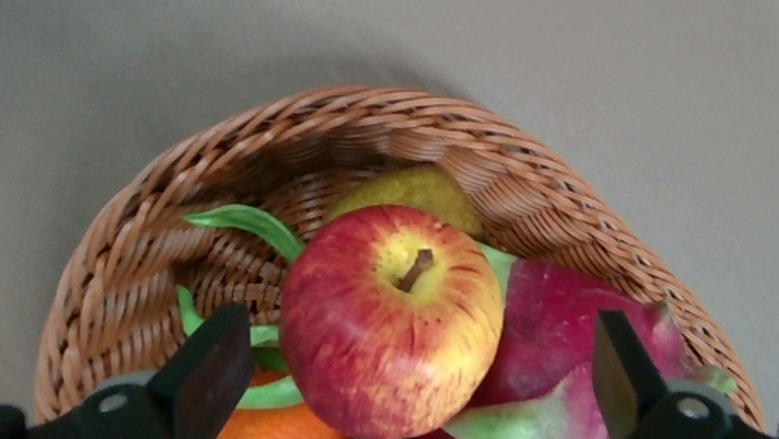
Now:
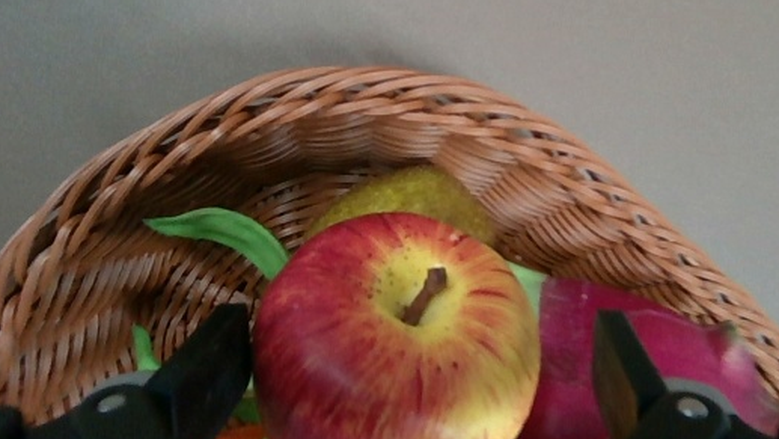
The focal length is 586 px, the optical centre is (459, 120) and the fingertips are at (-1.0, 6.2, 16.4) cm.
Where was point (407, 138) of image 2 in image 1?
[418, 145]
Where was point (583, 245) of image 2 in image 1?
[558, 241]
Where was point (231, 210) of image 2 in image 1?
[254, 204]
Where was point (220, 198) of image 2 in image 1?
[261, 184]
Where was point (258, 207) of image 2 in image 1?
[289, 192]
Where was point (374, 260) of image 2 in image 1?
[376, 242]
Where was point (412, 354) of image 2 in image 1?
[407, 312]
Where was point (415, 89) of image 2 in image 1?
[427, 108]
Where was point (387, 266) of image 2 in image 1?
[387, 247]
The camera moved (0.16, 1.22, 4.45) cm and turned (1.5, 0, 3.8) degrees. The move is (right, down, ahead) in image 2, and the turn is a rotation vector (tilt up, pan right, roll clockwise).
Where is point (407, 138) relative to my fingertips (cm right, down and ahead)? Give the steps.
Same point in image 1: (418, 145)
Lens distortion: small
With the camera's turn undone = (418, 145) rotated by (-1.5, 0, -3.8) degrees = (420, 163)
Disparity in y = 163 - 138 = 25 px
Pixels from centre = 163 - 120 = 43 px
Depth = (focal length * move down - pixels from centre * move ahead) / disparity = (586 * 1.22 - 43 * 4.45) / 25 = (714.92 - 191.35) / 25 = 523.57 / 25 = 20.9 cm
Right of the camera = (x - centre x) * depth / focal length = (407 - 459) * 20.9 / 586 = -1.9 cm
Down from the camera = (y - centre y) * depth / focal length = (138 - 120) * 20.9 / 586 = 0.6 cm
Offset = (right, down, depth) - fingertips = (-1.9, 0.6, 20.9) - (-1.0, 6.2, 16.4) = (-0.9, -5.6, 4.5) cm
Between the fingers? no
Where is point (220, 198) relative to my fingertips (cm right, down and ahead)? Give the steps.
Same point in image 1: (261, 184)
Lens distortion: small
With the camera's turn undone = (261, 184) rotated by (-1.5, 0, -3.8) degrees = (266, 213)
Disparity in x = 266 - 220 = 46 px
Pixels from centre = 266 - 459 = -193 px
Depth = (focal length * move right - pixels from centre * move ahead) / disparity = (586 * 0.16 - (-193) * 4.45) / 46 = (93.76 - (-858.85)) / 46 = 952.61 / 46 = 20.7 cm
Right of the camera = (x - centre x) * depth / focal length = (220 - 459) * 20.7 / 586 = -8.4 cm
Down from the camera = (y - centre y) * depth / focal length = (198 - 120) * 20.7 / 586 = 2.8 cm
Offset = (right, down, depth) - fingertips = (-8.4, 2.8, 20.7) - (-1.0, 6.2, 16.4) = (-7.4, -3.4, 4.3) cm
Between the fingers? no
